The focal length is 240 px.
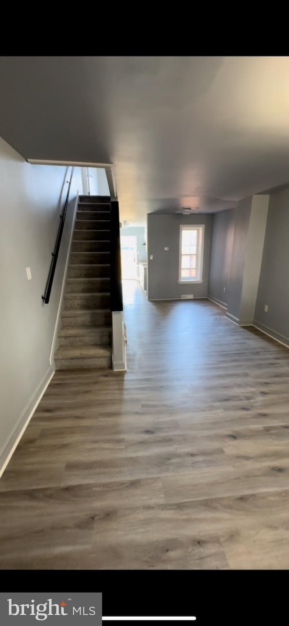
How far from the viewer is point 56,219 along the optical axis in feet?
10.4

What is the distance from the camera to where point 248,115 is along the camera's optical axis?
4.74 feet

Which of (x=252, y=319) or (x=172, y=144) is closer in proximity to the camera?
(x=172, y=144)

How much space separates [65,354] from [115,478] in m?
1.71

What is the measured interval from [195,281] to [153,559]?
6.16m

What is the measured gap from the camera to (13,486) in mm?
1509

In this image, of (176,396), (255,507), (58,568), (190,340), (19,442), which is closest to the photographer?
(58,568)

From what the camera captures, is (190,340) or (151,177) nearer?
(151,177)

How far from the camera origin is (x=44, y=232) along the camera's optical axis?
269 cm

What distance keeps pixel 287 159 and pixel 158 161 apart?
3.99 ft

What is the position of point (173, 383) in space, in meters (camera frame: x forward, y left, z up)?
(2.64, -0.32, -0.78)

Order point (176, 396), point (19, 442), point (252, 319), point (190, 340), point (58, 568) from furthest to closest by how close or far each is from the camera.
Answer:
point (252, 319) > point (190, 340) > point (176, 396) > point (19, 442) > point (58, 568)

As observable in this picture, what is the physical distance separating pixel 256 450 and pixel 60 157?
9.56ft

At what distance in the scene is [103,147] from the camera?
1.90 metres

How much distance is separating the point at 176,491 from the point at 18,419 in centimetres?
129

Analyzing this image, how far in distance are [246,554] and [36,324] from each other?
223 cm

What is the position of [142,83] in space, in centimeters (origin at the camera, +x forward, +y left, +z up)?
(112, 1, 108)

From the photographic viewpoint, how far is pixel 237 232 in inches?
178

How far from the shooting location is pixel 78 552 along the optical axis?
46.2 inches

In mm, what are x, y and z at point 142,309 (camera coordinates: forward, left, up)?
(5766, 49, 93)

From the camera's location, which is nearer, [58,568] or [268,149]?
[58,568]

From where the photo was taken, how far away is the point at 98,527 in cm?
128

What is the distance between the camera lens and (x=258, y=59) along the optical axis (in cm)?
99
